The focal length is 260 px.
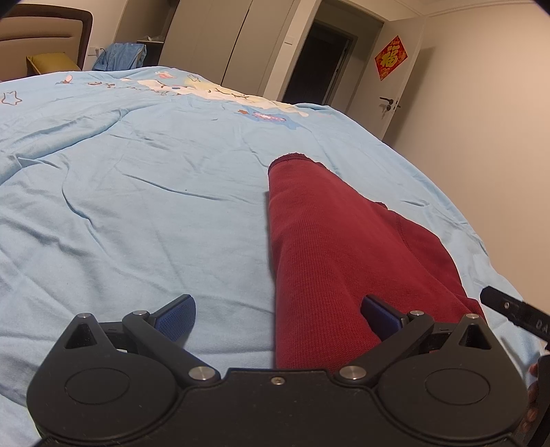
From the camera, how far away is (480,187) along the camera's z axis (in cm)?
133.3

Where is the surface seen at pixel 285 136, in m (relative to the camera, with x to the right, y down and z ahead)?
(0.014, -0.258, 0.623)

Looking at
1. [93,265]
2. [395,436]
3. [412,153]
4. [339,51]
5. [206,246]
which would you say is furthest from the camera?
[339,51]

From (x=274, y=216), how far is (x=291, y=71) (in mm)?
2954

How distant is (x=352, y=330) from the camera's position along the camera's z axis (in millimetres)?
115

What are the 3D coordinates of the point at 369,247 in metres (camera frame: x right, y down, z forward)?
(0.068, 0.007, 0.190)

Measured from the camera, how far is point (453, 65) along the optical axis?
1.551 meters

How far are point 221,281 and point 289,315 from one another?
0.226 feet

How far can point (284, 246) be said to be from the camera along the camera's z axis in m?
0.181

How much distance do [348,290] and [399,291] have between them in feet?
0.159

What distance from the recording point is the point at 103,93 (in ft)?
1.913

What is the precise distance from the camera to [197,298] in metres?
0.164

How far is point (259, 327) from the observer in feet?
0.533

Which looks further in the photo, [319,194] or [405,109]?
[405,109]

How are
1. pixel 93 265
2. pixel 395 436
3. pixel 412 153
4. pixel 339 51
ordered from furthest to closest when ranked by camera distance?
1. pixel 339 51
2. pixel 412 153
3. pixel 93 265
4. pixel 395 436

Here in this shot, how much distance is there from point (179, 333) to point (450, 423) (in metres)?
0.120

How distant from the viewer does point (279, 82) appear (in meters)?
2.521

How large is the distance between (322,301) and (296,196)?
0.113 meters

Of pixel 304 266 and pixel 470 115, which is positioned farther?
pixel 470 115

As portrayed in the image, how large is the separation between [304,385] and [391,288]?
13.1 cm

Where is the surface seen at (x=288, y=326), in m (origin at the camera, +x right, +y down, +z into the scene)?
(0.004, 0.046, 0.129)

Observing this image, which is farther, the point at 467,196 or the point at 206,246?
the point at 467,196

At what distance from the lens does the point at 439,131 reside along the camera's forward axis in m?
1.787
